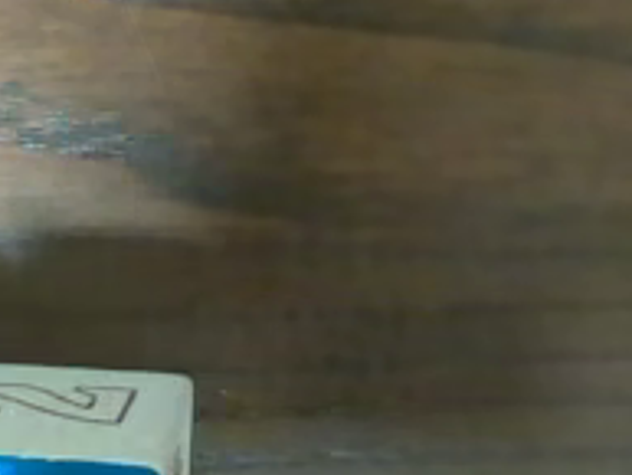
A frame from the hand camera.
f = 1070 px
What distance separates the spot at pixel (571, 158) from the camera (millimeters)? ~114 mm
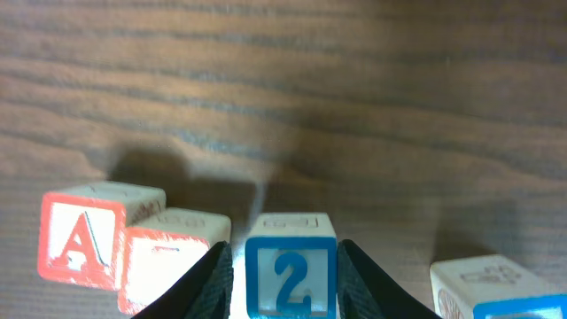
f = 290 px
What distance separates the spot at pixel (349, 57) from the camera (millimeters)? ~117 mm
